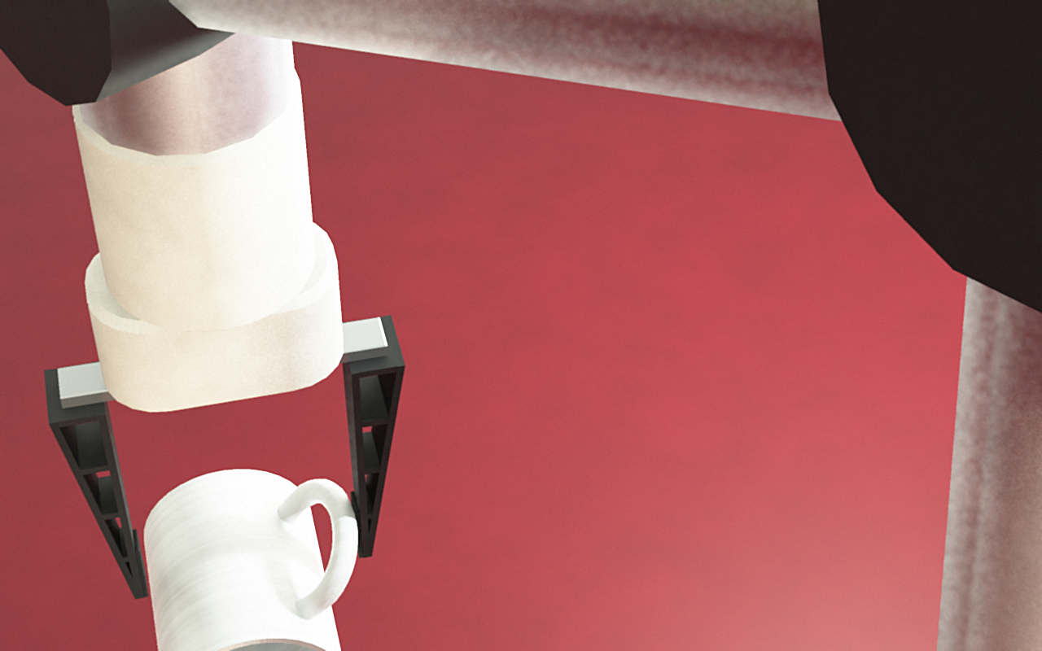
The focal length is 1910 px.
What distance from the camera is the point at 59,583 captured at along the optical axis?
50.88 inches

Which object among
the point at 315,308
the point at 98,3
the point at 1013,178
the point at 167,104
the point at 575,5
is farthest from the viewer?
the point at 315,308

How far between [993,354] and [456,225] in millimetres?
1249

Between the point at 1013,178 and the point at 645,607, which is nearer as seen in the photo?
the point at 1013,178

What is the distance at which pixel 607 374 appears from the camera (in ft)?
4.755

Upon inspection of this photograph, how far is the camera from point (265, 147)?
616mm

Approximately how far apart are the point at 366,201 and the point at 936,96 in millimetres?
1331

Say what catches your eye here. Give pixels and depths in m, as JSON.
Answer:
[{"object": "mug", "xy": [247, 564], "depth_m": 0.788}]

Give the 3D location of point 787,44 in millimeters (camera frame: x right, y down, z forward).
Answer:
(53, -56, 380)

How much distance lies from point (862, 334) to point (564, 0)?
42.99 inches

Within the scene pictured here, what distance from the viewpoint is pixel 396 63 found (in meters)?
1.844

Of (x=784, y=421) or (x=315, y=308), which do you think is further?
(x=784, y=421)

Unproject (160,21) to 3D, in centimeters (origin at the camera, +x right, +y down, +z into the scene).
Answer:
(-10.3, -8.7, 54.5)

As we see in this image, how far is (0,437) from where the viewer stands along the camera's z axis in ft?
4.651

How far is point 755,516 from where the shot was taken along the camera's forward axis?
131.8cm

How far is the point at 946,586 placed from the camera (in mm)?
437

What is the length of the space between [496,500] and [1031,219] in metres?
1.021

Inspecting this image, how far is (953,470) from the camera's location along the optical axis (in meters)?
0.418
